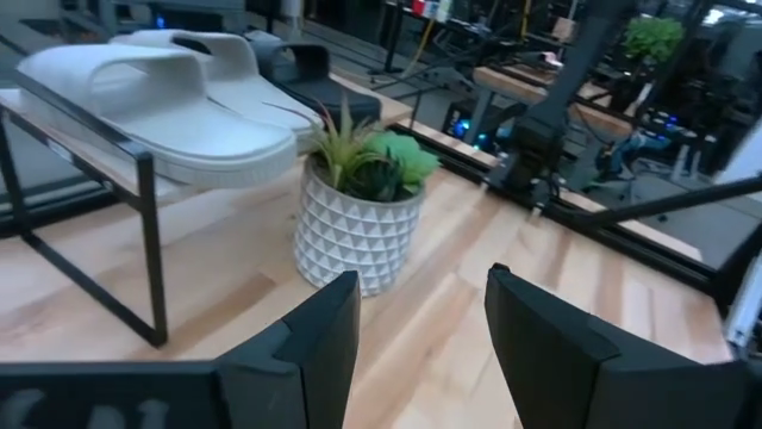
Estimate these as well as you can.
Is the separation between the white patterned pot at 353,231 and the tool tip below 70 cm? yes
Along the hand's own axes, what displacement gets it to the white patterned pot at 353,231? Go 1.7 in to the left, 3.4 in down and 10.1 in forward.
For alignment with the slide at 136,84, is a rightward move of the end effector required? no
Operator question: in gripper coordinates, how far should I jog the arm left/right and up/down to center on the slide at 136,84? In the end effector's frame, pointing the fingers straight at the slide at 136,84 calls for a shift of 7.8 in to the left and 2.1 in up.
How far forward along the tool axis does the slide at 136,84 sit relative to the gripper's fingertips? Looks like 8.2 in.
